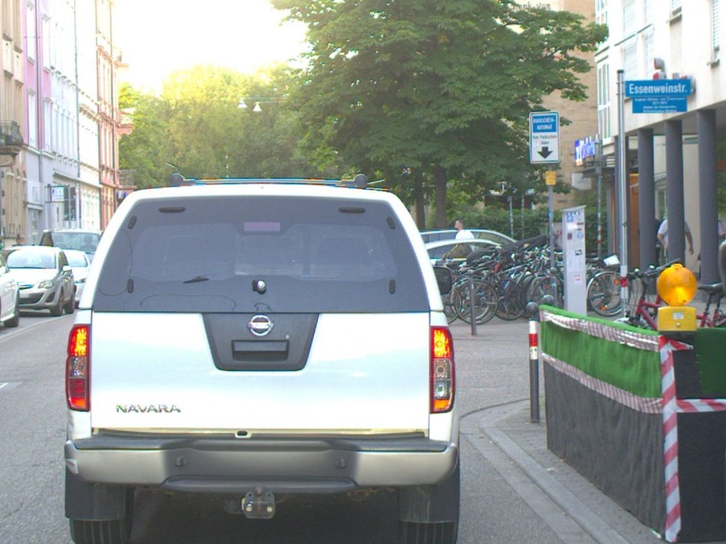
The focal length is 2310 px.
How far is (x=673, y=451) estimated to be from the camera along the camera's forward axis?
39.0 feet

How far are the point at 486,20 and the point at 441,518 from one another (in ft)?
152

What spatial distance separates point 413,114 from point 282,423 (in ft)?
147

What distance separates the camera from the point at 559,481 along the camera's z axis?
14.5 metres

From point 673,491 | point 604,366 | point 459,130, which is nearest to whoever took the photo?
point 673,491

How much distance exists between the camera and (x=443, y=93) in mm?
53848

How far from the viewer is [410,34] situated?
171ft

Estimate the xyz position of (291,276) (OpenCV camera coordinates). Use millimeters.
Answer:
(-357, 19, 11454)

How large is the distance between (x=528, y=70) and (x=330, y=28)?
12.6 meters

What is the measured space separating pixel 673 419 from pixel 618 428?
6.03 ft

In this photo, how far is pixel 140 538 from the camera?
10.8 meters

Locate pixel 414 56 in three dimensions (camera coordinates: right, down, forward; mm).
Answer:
(1197, -5025, 54162)

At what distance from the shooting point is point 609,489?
45.9ft

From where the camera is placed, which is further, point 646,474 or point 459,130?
point 459,130

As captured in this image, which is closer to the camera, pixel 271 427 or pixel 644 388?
pixel 271 427

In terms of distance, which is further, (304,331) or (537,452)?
(537,452)

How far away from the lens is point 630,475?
43.7ft

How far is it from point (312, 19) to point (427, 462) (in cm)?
4777

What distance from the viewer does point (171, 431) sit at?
32.6 feet

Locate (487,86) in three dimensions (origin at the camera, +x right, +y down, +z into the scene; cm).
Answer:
(287, -426, 5325)

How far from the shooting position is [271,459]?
32.6 feet

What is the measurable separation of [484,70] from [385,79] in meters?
2.36

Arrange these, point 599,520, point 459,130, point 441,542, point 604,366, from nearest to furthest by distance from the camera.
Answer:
point 441,542, point 599,520, point 604,366, point 459,130
